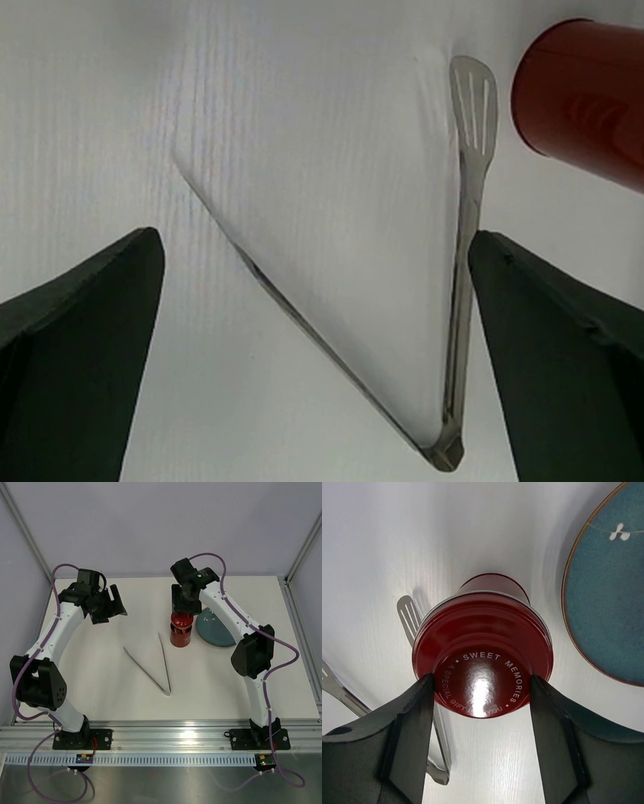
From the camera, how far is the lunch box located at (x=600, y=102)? approximately 12.8 inches
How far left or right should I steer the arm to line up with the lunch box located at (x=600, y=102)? 5.5 inches right
